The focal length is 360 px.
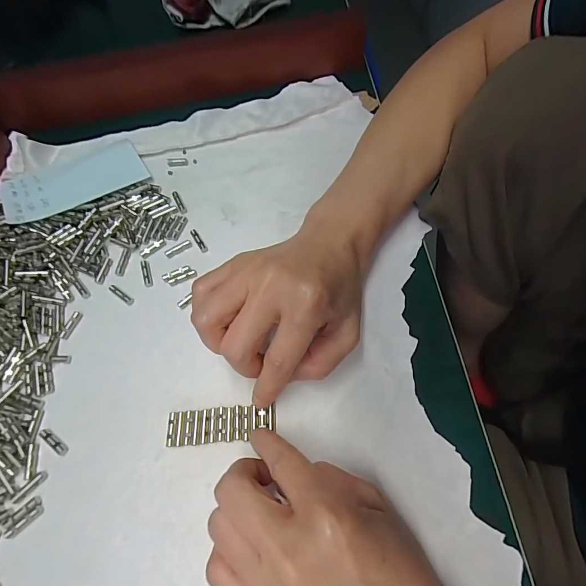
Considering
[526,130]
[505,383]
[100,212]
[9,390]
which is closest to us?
[526,130]

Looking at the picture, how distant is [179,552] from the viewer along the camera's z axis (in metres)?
0.186

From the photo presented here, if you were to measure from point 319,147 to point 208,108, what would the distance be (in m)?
0.105

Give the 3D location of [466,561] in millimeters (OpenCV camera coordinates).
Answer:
(90, 139, 172)

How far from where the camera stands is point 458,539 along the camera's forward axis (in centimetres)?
17.6

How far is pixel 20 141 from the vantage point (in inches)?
12.17

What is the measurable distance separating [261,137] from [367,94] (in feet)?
0.348

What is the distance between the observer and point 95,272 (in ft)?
0.869

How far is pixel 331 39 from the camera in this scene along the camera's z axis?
0.328 meters

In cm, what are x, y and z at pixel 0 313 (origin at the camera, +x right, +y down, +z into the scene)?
(-20.0, 1.5, 25.2)

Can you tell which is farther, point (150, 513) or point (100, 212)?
point (100, 212)

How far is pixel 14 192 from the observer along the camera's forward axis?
28.8cm

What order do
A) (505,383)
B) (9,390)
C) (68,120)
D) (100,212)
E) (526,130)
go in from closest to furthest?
(526,130), (9,390), (100,212), (68,120), (505,383)

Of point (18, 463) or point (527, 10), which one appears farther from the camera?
point (527, 10)

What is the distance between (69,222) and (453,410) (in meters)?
0.298

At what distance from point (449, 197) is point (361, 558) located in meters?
0.218

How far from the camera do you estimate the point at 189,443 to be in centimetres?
20.7

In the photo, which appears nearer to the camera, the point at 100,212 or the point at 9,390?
the point at 9,390

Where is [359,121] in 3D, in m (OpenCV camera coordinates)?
(0.058, -0.148, 0.318)

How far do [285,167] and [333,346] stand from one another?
168 millimetres

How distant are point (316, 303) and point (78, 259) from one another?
7.70 inches

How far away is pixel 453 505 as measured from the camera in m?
0.184

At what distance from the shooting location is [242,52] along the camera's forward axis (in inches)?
12.35
